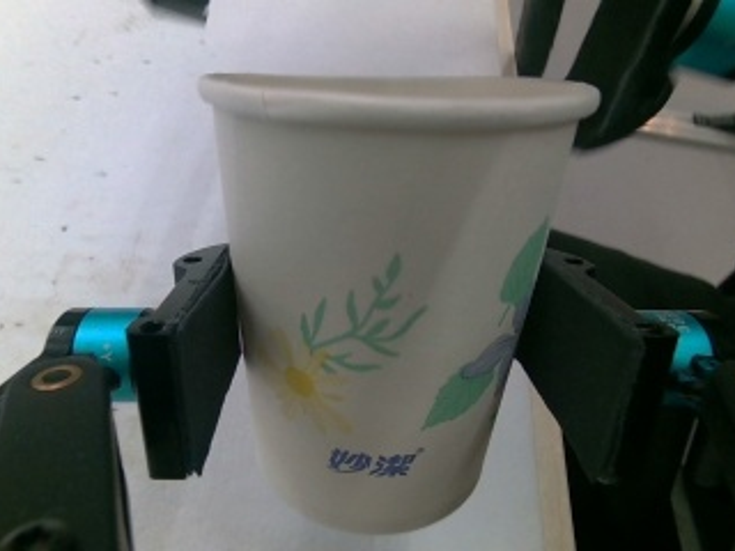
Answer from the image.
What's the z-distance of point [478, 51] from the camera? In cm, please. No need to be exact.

roughly 29 cm

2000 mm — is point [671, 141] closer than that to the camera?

yep

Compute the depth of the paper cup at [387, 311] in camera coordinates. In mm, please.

roughly 67 mm

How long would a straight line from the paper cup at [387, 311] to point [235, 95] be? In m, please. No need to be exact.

roughly 0.03 m

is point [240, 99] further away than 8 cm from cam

nope

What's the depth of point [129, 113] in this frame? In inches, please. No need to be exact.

roughly 10 in

